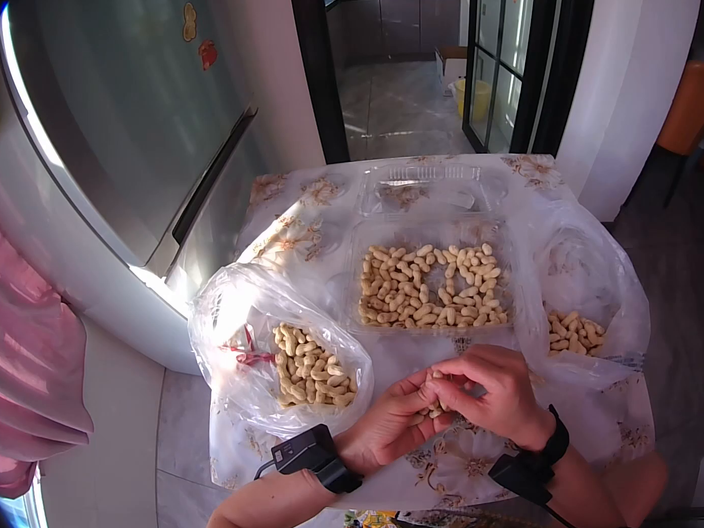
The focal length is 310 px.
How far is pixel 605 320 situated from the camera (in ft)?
1.050

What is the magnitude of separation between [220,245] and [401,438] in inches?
17.87

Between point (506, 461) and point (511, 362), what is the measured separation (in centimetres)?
10.7

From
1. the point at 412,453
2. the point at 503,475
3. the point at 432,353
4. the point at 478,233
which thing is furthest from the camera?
the point at 478,233

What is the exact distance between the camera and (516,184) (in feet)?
1.668

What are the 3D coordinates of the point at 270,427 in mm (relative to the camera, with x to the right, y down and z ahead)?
(-98, 180, 304)

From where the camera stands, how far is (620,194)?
2.662 ft

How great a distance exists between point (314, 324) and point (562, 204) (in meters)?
0.377

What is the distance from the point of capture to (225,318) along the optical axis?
1.613 ft

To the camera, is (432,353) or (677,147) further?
(677,147)

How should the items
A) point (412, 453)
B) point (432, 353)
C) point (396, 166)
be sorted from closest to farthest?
point (412, 453), point (432, 353), point (396, 166)

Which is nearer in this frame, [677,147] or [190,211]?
[190,211]

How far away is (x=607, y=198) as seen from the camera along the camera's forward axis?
832 mm

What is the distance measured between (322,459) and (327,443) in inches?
0.76

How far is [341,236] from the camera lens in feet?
1.676

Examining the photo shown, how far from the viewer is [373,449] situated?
270 mm

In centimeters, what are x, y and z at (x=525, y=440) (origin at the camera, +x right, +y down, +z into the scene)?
(16.1, 17.7, 23.2)

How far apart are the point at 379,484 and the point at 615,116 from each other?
3.451ft

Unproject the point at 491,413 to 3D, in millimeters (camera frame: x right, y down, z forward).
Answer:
(121, 139, 238)

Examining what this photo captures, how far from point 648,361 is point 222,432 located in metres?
1.233

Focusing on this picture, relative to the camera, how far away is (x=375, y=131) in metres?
1.669

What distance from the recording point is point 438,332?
0.359 m

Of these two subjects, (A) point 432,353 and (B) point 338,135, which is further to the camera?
(B) point 338,135
